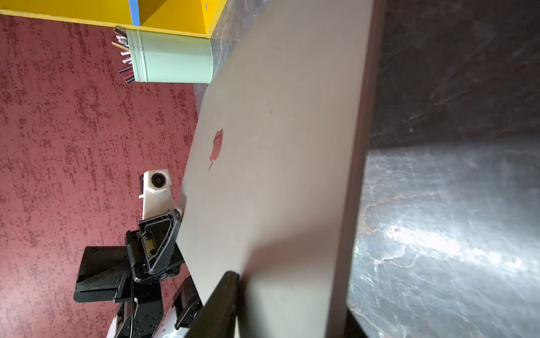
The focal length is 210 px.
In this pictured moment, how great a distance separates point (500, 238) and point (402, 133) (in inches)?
2.90

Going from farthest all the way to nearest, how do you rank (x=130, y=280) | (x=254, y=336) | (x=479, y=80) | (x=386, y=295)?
1. (x=130, y=280)
2. (x=386, y=295)
3. (x=479, y=80)
4. (x=254, y=336)

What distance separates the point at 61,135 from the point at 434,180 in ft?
2.660

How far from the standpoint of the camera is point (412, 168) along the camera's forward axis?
0.464ft

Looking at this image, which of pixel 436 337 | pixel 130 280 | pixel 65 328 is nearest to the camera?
pixel 436 337

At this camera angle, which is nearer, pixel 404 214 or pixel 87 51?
pixel 404 214

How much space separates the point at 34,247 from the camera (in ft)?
1.784

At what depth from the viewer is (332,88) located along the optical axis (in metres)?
0.066

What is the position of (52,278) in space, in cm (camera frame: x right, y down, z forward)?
(-58.0, 27.2, 56.1)

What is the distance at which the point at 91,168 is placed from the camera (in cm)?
60.0

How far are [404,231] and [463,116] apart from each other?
0.082 m

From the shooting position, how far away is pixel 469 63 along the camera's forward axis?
108mm

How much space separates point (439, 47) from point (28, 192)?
33.23 inches

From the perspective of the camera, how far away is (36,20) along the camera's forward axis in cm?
54.3

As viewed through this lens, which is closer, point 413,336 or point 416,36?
point 416,36

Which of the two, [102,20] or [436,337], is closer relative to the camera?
[436,337]

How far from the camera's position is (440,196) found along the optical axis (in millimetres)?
130

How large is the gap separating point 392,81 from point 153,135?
2.325 ft

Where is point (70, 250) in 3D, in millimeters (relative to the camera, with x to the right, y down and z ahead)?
(-549, 208, 578)

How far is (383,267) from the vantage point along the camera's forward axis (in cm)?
17.5

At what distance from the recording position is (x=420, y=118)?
0.434 feet

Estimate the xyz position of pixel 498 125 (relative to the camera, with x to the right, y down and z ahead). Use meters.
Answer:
(0.116, -0.020, 0.103)

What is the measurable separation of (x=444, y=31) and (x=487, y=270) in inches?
5.06
